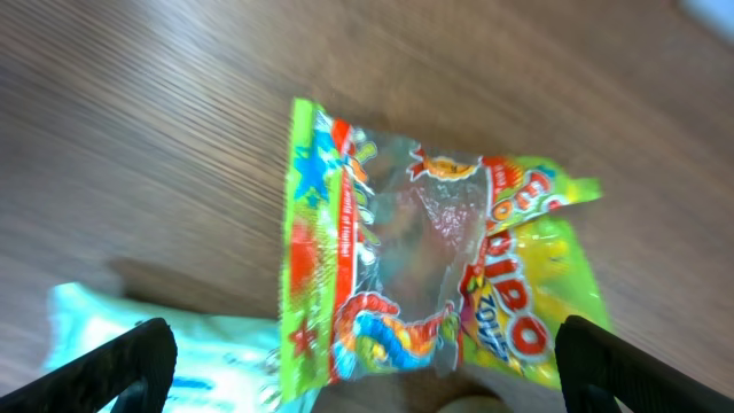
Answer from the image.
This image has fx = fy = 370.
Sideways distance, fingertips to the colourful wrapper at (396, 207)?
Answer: 0.014 m right.
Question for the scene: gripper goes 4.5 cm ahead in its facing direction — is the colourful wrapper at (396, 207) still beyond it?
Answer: Yes.
